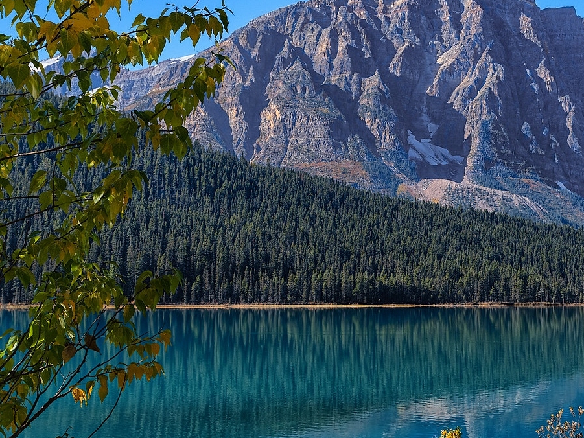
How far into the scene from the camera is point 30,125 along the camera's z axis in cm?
375

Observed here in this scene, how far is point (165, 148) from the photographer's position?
3.26 meters

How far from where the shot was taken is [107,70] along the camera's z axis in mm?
3678

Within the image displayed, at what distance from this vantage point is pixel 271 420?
35.3 m

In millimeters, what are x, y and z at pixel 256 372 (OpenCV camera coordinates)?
(-2393, 11450, 51994)

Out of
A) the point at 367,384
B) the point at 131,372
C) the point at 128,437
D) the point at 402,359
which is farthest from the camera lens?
the point at 402,359

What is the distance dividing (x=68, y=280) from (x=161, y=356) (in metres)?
57.7

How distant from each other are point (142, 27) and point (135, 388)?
4450 centimetres

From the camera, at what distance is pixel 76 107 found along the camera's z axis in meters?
3.80

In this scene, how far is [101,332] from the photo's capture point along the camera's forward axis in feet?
11.4

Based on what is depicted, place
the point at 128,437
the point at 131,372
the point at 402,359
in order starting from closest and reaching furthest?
the point at 131,372
the point at 128,437
the point at 402,359

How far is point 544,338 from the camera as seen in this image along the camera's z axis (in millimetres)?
74957

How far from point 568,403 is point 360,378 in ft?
51.8

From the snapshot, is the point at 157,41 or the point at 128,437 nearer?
the point at 157,41

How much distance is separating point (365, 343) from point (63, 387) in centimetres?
7060

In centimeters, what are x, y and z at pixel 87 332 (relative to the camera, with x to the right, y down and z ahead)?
(-97, 56, 359)

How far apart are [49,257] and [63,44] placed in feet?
3.13

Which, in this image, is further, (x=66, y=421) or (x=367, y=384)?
(x=367, y=384)

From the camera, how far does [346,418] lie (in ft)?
115

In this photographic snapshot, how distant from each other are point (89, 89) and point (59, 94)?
373 millimetres

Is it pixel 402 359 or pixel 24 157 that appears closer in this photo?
pixel 24 157

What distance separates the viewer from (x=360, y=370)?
2076 inches

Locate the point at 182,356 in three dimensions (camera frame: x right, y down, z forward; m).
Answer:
(-9.40, 12.35, 64.06)
